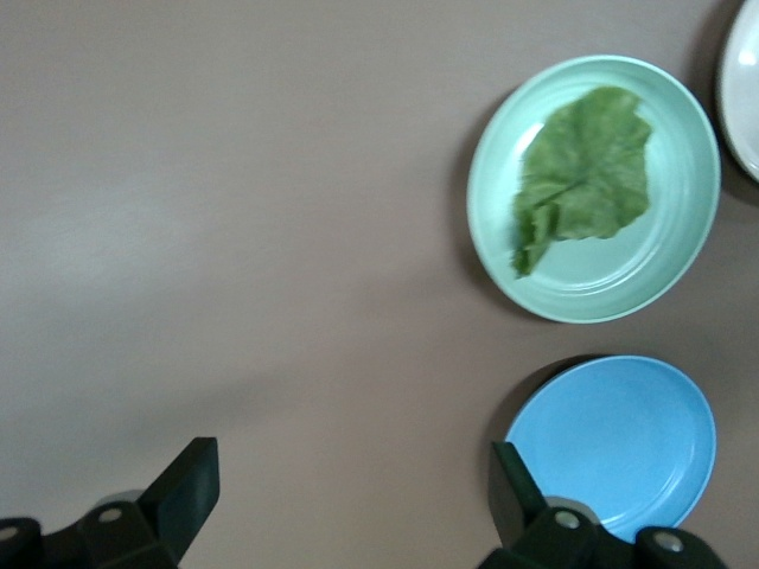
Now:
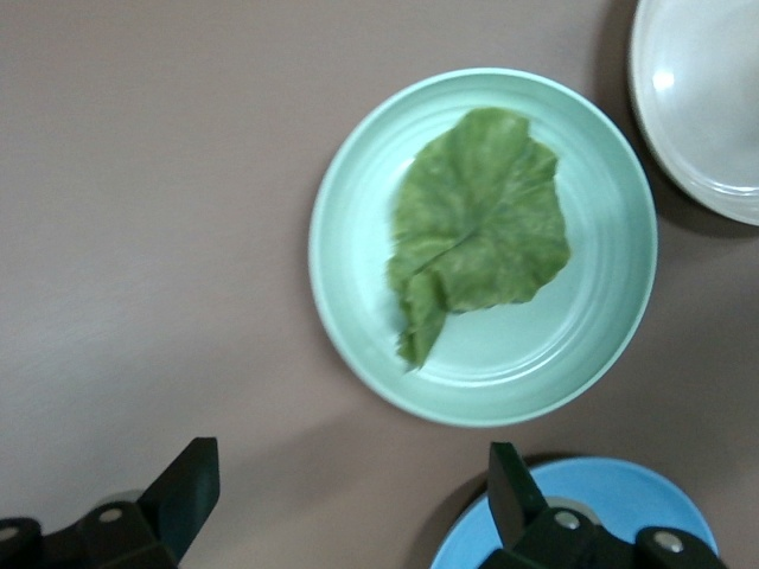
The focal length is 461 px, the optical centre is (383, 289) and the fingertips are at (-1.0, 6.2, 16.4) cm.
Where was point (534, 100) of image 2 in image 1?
[643, 83]
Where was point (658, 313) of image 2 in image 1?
[705, 260]
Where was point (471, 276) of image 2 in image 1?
[578, 212]
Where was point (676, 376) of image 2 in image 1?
[708, 309]
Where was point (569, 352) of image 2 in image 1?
[635, 279]
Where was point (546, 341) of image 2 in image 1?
[618, 269]
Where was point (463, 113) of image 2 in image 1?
[589, 88]
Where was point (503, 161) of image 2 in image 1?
[615, 129]
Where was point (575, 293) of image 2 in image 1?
[646, 236]
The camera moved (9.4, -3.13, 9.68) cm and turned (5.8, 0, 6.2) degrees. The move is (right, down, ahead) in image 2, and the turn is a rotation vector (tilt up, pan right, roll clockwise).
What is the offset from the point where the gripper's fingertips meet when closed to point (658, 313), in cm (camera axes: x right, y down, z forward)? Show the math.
Match in image 1: (705, 260)
Lens distortion: small
Without the rotation = (705, 260) rotated by (-5.8, 0, -6.2) degrees = (701, 272)
Disparity in x = 701 - 658 = 43 px
Pixels from centre = 701 - 383 = 318 px
Depth = (focal length × move right - pixels from centre × move ahead) / disparity = (461 × 9.4 - 318 × 9.68) / 43 = (4333.4 - 3078.24) / 43 = 1255.16 / 43 = 29.2 cm
Right of the camera ≈ 17.7 cm
Down from the camera ≈ 1.5 cm
From the fingertips = (right, down, depth) - fingertips = (17.7, 1.5, 29.2) - (-1.0, 6.2, 16.4) = (18.7, -4.7, 12.8) cm
Would the fingertips close on that exact spot? no
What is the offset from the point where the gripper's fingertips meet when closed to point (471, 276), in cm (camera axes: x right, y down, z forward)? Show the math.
Match in image 1: (578, 212)
Lens distortion: small
Without the rotation = (578, 212) rotated by (-5.8, 0, -6.2) degrees = (568, 239)
Disparity in x = 568 - 471 = 97 px
Pixels from centre = 568 - 383 = 185 px
Depth = (focal length × move right - pixels from centre × move ahead) / disparity = (461 × 9.4 - 185 × 9.68) / 97 = (4333.4 - 1790.8) / 97 = 2542.6 / 97 = 26.2 cm
Right of the camera = (x - centre x) × depth / focal length = (471 - 383) × 26.2 / 461 = 5.0 cm
Down from the camera = (y - centre y) × depth / focal length = (276 - 289) × 26.2 / 461 = -0.7 cm
From the fingertips = (right, down, depth) - fingertips = (5.0, -0.7, 26.2) - (-1.0, 6.2, 16.4) = (6.0, -6.9, 9.8) cm
Would the fingertips close on that exact spot? no
